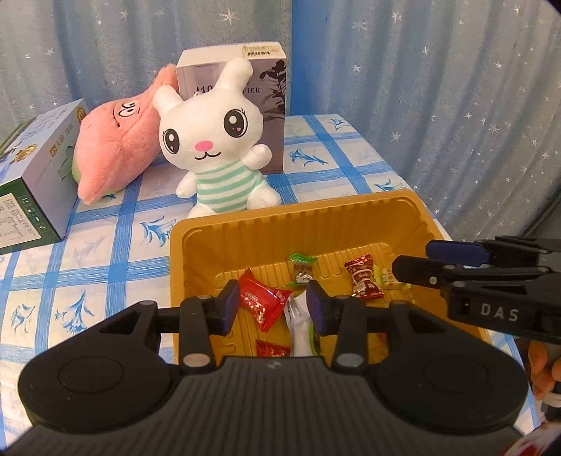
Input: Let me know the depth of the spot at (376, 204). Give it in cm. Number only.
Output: 27.2
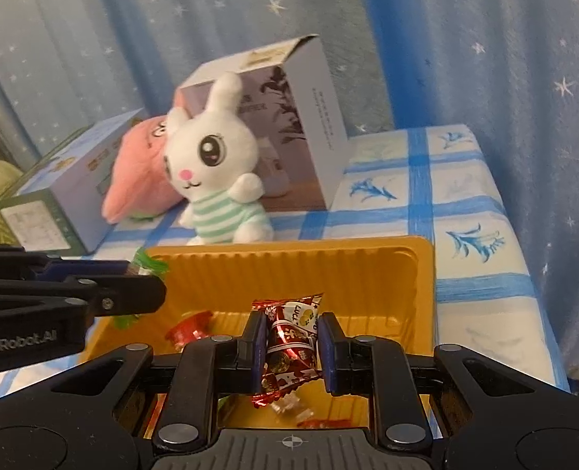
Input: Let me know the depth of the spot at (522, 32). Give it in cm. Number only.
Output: 37.5
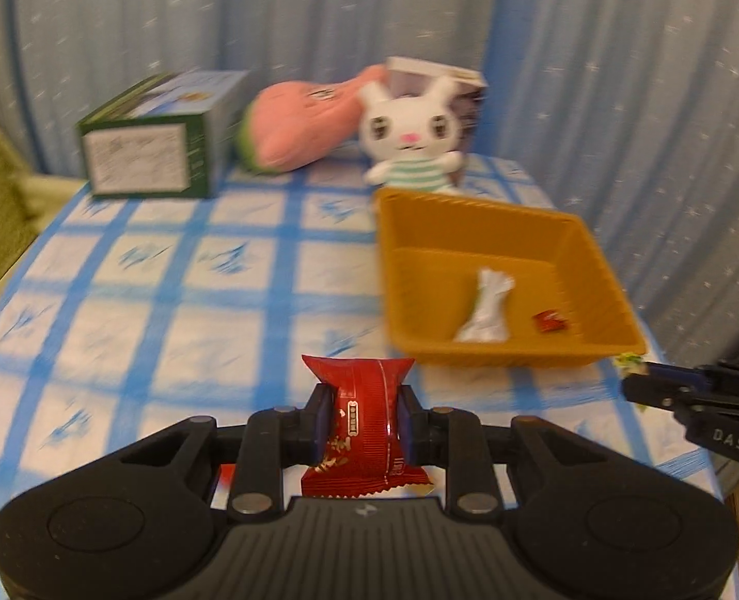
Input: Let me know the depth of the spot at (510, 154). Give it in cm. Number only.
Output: 74.5
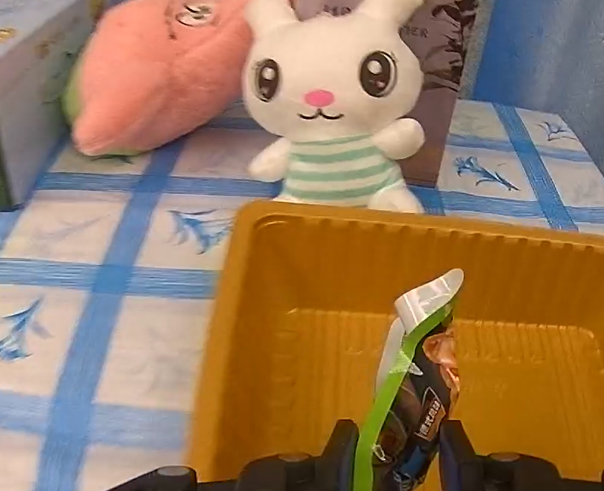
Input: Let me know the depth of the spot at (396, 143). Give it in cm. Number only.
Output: 36.2
